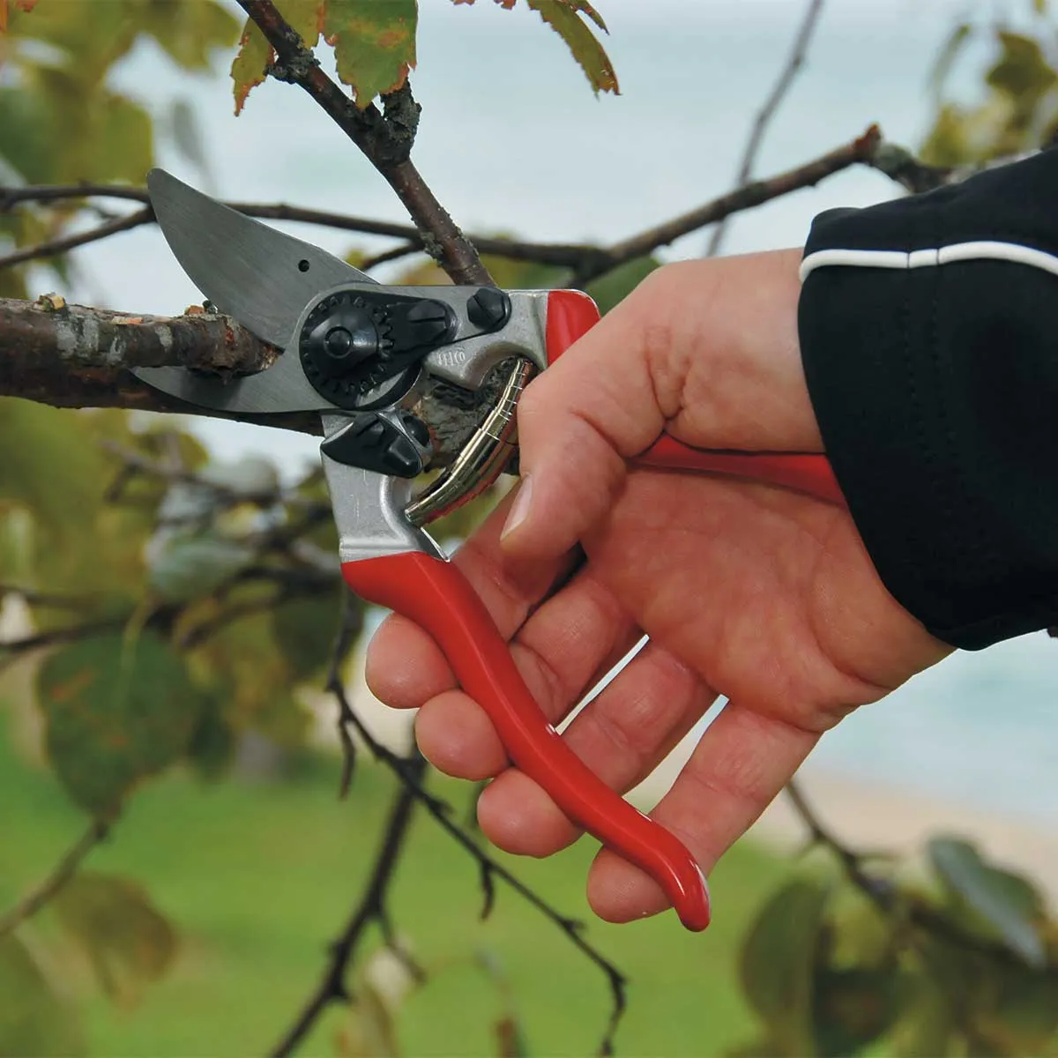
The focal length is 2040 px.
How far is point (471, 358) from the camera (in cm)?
44.8
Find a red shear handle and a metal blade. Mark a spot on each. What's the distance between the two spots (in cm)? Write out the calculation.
Red shear handle: at (525, 719), depth ≈ 44.9 cm
Metal blade: at (244, 294), depth ≈ 45.1 cm
Offset in the image plane ≈ 11.3 cm
Depth offset = 45.1 - 44.9 = 0.2 cm
Distance = √(offset in the image plane² + depth offset²) = √(11.3² + 0.2²) = 11.3 cm
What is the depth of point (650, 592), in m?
0.495
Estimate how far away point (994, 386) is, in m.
0.408
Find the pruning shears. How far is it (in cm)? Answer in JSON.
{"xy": [396, 445], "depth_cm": 45.1}
